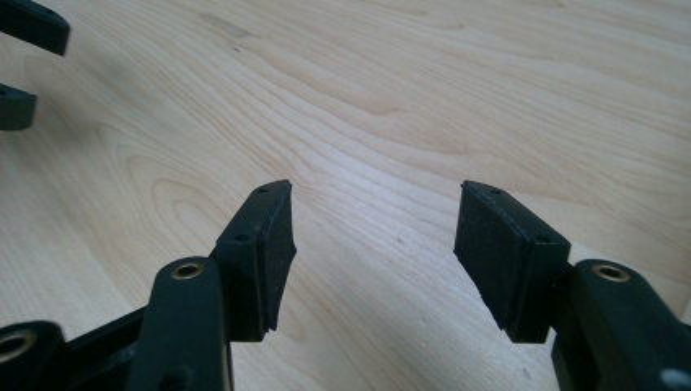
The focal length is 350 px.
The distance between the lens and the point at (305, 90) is 23 centimetres.
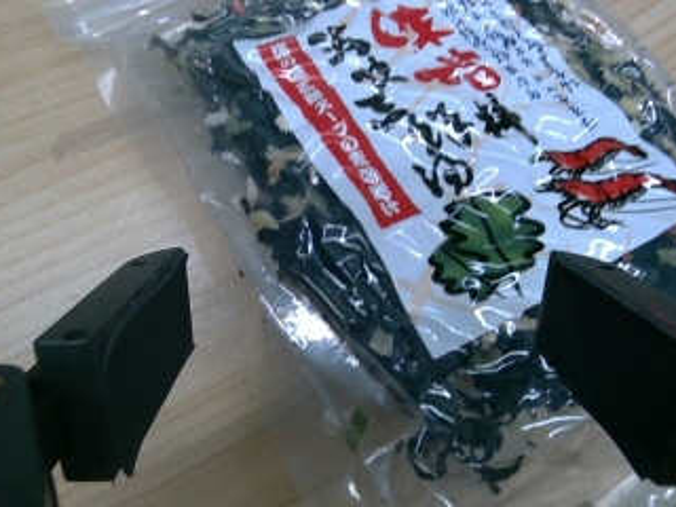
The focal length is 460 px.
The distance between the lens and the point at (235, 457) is 12 centimetres.
